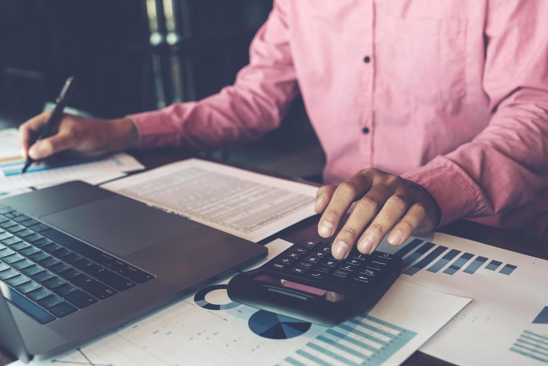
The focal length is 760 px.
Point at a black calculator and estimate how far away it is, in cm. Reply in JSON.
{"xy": [318, 283], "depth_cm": 60.8}
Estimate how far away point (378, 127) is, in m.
1.08
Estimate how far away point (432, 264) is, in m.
0.68
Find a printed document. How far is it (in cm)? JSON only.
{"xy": [223, 196], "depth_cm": 86.2}
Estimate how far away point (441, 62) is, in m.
1.00
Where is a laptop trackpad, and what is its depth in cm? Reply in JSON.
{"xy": [119, 225], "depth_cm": 74.4}
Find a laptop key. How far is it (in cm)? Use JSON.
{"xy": [115, 280], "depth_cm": 63.2}
